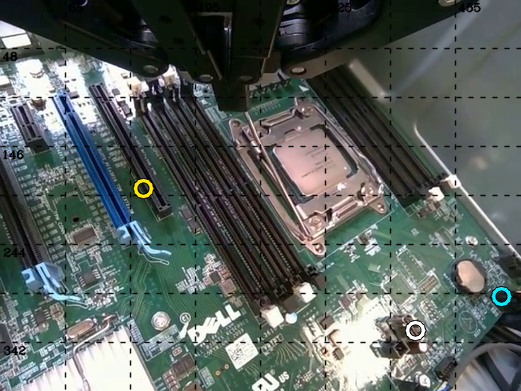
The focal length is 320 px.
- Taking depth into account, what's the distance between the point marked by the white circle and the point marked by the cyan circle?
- 2.9 inches
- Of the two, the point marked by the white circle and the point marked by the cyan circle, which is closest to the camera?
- the point marked by the white circle
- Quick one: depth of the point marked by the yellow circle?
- 6.6 inches
